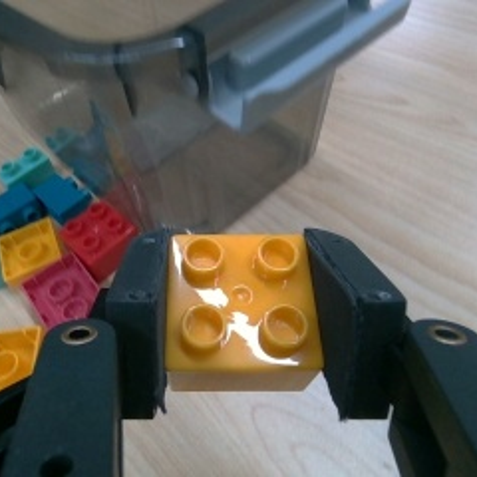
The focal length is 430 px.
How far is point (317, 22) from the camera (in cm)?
15.8
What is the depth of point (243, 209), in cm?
24.0
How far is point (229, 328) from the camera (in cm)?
8.6
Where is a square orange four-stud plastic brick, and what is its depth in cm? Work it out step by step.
Location: (241, 309)
Edges: (244, 235), (244, 390)
Span in pixels = 390 - 235 = 155 px
Actual span ≈ 3.3 cm
Distance from the camera = focal length · actual span / span in pixels = 430 · 3.3 / 155 = 9.2 cm
